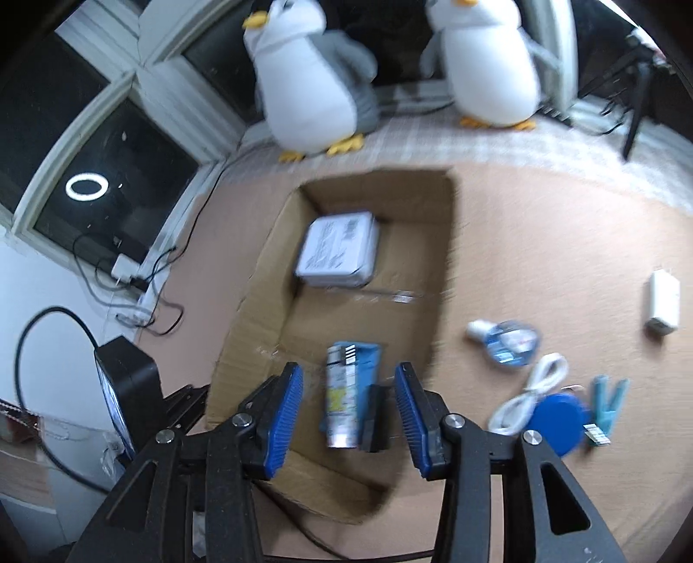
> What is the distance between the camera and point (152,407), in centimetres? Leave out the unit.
10.0
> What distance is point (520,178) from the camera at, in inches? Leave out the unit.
8.7
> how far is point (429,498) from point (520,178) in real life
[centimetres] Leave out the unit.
31.6
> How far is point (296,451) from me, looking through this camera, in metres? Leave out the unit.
0.213
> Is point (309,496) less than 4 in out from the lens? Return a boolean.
False
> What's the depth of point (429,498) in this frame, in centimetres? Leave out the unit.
15.8
